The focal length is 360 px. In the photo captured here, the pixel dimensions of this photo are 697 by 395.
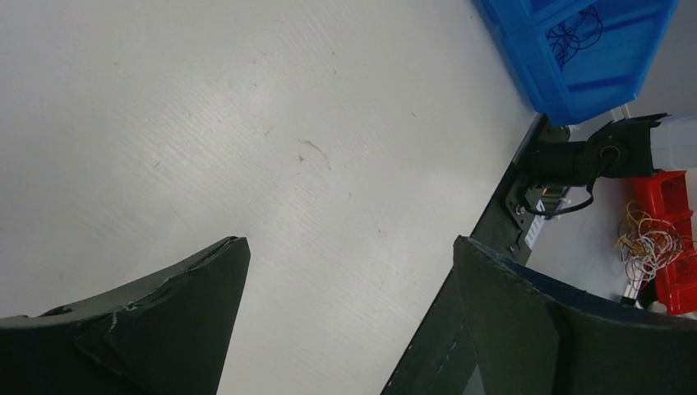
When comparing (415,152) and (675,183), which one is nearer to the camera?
(415,152)

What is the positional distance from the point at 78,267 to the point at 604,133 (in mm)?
539

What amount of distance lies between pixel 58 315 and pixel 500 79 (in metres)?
0.50

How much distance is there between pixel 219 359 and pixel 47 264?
0.18 m

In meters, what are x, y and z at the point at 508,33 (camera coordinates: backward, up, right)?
(-0.426, 0.201, 0.186)

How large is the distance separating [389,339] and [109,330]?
351 mm

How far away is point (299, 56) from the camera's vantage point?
304mm

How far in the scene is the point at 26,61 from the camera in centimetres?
20.8

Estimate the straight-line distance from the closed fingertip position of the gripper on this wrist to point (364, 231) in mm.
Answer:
206

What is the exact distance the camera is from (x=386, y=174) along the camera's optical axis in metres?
0.36

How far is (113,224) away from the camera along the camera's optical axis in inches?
9.35

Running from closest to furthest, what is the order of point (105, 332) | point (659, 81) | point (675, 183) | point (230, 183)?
point (105, 332) → point (230, 183) → point (659, 81) → point (675, 183)

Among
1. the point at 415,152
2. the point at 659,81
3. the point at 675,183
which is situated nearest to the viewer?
the point at 415,152

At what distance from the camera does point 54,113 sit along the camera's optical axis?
217 millimetres

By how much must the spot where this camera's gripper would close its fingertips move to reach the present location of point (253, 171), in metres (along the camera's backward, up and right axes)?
(-0.139, 0.042, -0.079)

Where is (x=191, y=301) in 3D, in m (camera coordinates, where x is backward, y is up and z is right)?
(-0.097, -0.028, -0.044)

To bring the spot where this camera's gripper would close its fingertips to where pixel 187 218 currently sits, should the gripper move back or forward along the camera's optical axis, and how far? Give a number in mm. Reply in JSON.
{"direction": "forward", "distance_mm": 113}

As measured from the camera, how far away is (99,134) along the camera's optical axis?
230 mm

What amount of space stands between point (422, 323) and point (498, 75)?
1.067 ft

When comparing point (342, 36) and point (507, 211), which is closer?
point (342, 36)

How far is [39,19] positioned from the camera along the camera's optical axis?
0.21 m

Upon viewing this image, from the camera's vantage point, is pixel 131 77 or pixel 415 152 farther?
pixel 415 152

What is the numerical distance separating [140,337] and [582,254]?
0.72 metres

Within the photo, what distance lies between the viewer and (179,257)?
0.26 m

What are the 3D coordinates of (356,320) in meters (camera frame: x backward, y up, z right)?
(-0.357, -0.119, 0.003)

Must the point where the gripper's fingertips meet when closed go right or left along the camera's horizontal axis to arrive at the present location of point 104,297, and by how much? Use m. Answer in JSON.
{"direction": "left", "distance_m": 0.057}

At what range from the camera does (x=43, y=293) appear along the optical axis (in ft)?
0.72
